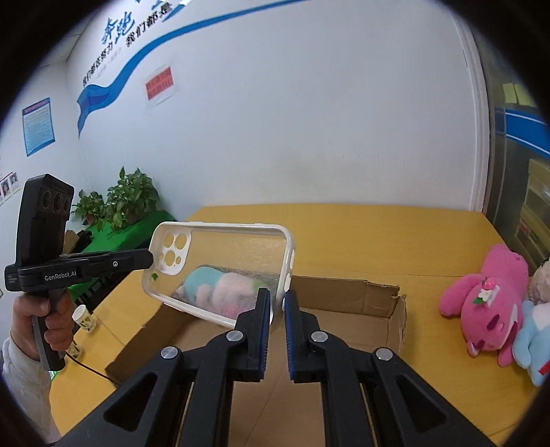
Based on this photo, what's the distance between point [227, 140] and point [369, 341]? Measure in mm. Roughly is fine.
890
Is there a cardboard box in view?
Yes.
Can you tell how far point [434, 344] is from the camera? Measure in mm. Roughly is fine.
269
